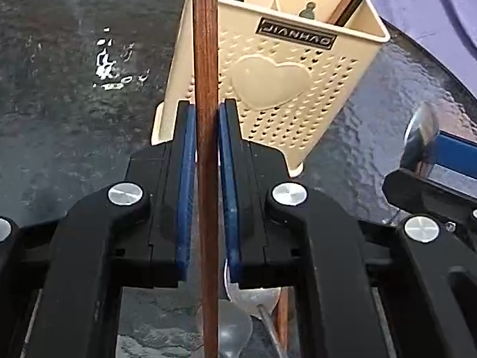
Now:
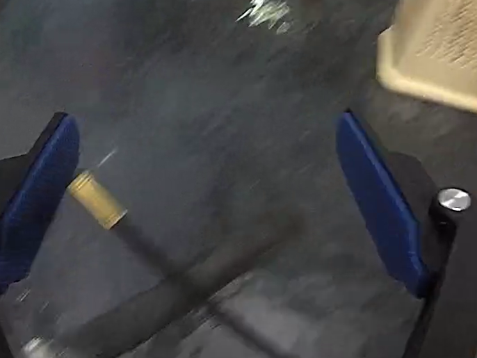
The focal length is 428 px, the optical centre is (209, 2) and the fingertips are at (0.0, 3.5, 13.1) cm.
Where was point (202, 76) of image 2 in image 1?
[22, 140]
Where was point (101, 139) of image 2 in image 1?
out of view
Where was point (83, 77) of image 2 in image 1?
out of view
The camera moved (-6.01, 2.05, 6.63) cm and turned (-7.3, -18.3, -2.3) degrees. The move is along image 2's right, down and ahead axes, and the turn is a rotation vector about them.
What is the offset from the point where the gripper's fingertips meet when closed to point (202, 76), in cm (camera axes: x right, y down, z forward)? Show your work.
Match in image 1: (22, 140)
Lens distortion: too large to triangulate
Estimated depth ~ 27.4 cm
Right of the camera = (x - centre x) * depth / focal length = (202 - 209) * 27.4 / 428 = -0.4 cm
Down from the camera = (y - centre y) * depth / focal length = (76 - 2) * 27.4 / 428 = 4.7 cm
Offset = (right, down, depth) - fingertips = (-0.4, 4.7, 27.4) - (0.0, 3.5, 13.1) = (-0.4, 1.2, 14.3) cm
Between the fingers? no
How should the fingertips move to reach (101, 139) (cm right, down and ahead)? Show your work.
Match in image 1: out of view, so can't triangulate
Estimated depth ~ 22.8 cm
Right of the camera ~ -6.1 cm
Down from the camera ~ 7.8 cm
Offset = (right, down, depth) - fingertips = (-6.1, 7.8, 22.8) - (0.0, 3.5, 13.1) = (-6.1, 4.3, 9.7) cm
Between the fingers? no
